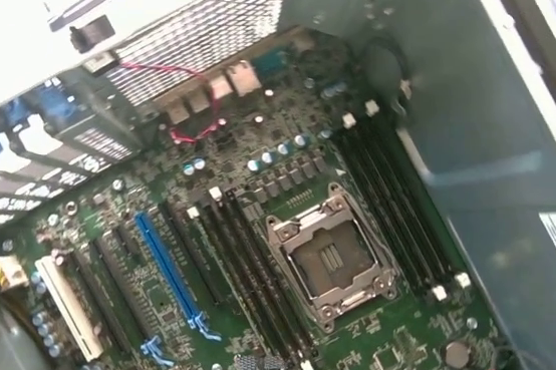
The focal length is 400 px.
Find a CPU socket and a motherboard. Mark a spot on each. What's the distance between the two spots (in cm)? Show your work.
CPU socket: at (332, 254), depth: about 31.6 cm
Motherboard: at (283, 236), depth: about 30.9 cm
Difference across the image: about 4.3 cm
Depth difference = 31.6 - 30.9 = 0.7 cm
Total distance = sqrt(difference across the image^2 + depth difference^2) = sqrt(4.3^2 + 0.7^2) = 4.4 cm
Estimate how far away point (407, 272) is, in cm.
31.3
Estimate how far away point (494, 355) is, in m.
0.303
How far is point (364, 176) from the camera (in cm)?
31.6
